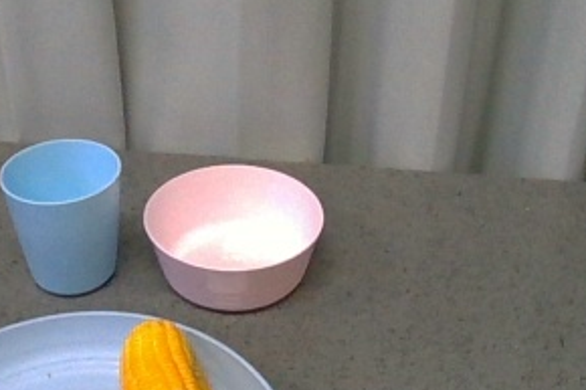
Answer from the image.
Is the pixel column number of the cup higher than that of the image's centre column? No
Of the right or left border of the picture, which does the cup sit away from? Right
